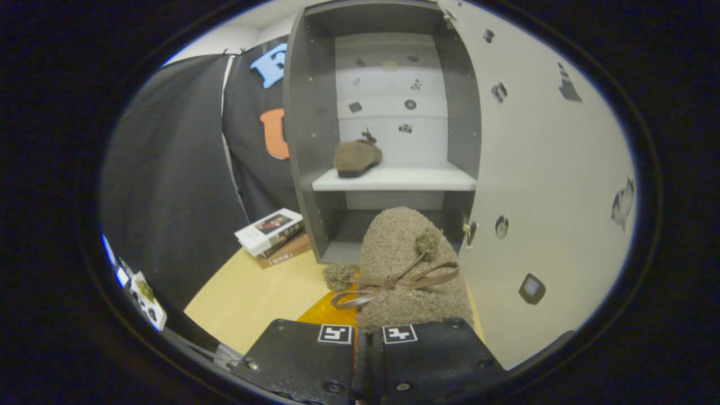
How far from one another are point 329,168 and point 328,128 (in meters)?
0.13

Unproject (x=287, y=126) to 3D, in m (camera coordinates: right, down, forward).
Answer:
(-0.141, -0.172, 0.281)

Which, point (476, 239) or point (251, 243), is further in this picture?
point (251, 243)

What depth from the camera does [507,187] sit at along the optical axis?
0.21 meters

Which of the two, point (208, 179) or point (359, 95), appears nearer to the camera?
point (359, 95)

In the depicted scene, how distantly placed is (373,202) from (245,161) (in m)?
0.74

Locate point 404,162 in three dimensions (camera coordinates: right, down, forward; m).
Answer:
(0.124, -0.168, 0.550)

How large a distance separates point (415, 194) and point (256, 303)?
2.160 feet

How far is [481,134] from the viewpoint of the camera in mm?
274

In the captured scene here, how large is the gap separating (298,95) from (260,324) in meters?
0.61

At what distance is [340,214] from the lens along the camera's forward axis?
1.964ft

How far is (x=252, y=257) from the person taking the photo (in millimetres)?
622

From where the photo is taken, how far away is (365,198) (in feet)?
2.18

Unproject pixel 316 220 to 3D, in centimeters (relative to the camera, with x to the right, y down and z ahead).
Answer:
(-11.6, 3.0, 43.2)

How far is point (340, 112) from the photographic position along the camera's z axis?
50.2 cm

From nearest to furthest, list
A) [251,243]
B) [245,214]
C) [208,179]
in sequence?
[251,243], [208,179], [245,214]

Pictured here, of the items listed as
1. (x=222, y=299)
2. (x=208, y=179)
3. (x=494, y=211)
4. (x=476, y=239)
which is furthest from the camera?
(x=208, y=179)

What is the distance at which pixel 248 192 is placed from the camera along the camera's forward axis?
906mm

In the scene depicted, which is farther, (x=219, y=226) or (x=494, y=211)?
(x=219, y=226)

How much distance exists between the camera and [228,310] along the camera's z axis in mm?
340

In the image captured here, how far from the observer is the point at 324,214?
47.2cm

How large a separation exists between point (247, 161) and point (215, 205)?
1.125ft

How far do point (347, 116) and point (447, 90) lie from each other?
0.33m
